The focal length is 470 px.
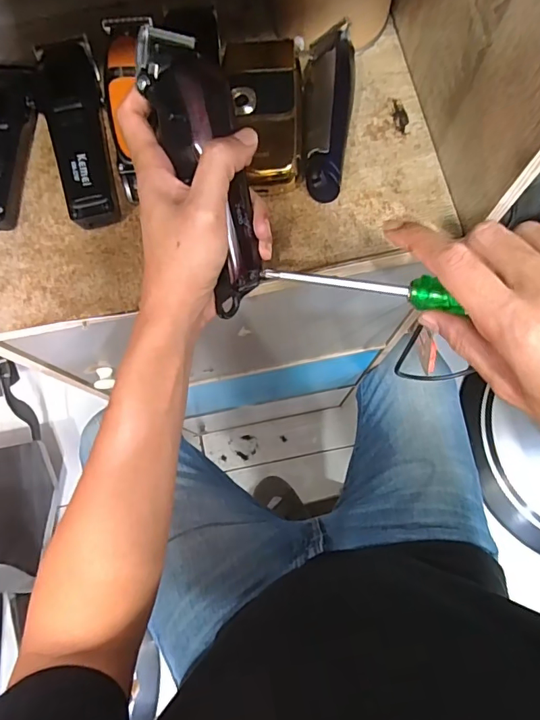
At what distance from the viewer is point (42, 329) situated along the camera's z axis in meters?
0.362

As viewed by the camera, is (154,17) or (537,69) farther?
(154,17)

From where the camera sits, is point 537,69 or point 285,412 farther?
point 285,412

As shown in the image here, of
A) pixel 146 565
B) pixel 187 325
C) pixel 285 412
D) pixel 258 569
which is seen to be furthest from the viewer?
pixel 285 412

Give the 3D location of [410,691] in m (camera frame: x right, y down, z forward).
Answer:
(0.079, 0.185, 0.262)

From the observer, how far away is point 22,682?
0.309m

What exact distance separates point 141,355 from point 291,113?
0.702 feet

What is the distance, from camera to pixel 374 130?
38.8 centimetres

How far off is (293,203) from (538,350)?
22.4 cm

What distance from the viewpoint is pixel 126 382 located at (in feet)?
1.013

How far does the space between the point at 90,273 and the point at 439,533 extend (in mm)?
492

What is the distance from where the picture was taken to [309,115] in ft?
1.198

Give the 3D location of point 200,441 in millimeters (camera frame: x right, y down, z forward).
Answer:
(-174, 205, 1184)

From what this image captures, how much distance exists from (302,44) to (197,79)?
0.543 ft

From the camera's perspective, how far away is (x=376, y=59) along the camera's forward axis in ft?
1.328

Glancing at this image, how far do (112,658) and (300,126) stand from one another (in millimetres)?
409

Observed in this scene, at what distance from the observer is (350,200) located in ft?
1.232

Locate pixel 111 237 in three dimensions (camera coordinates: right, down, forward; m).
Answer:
(-0.126, -0.098, 0.376)

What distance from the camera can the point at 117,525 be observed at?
0.321 metres

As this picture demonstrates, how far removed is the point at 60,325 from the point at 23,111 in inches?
6.81

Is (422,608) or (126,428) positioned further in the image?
(422,608)

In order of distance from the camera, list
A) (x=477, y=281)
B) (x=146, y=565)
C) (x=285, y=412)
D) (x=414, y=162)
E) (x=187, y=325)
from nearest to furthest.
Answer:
(x=477, y=281) → (x=187, y=325) → (x=146, y=565) → (x=414, y=162) → (x=285, y=412)

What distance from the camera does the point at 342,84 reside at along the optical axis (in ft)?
1.176
